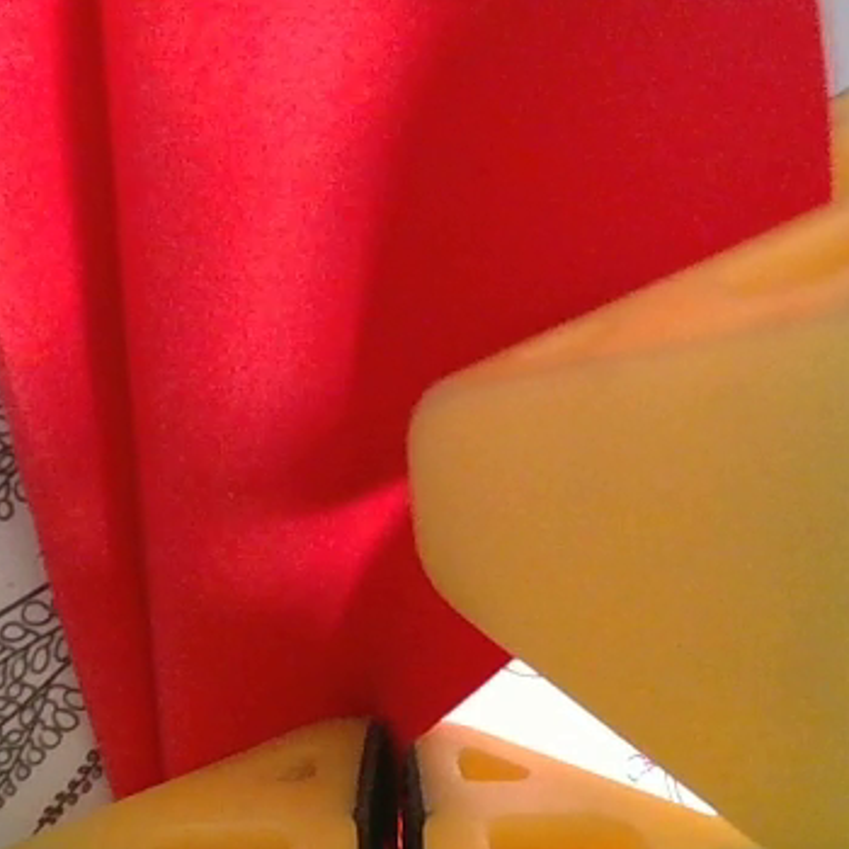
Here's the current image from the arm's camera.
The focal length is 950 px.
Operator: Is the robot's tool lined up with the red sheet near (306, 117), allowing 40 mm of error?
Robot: No
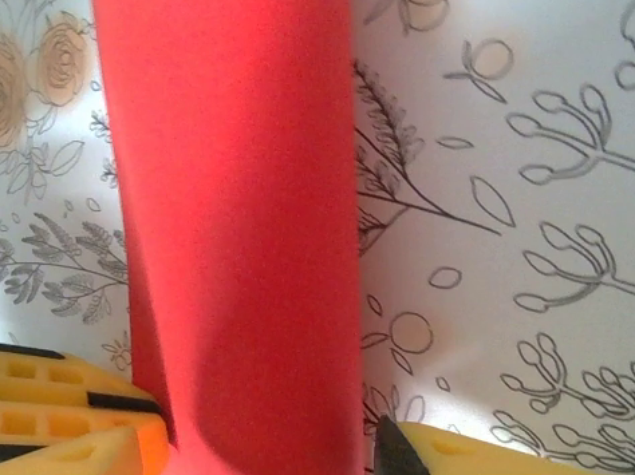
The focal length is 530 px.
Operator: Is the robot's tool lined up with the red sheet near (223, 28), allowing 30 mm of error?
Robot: No
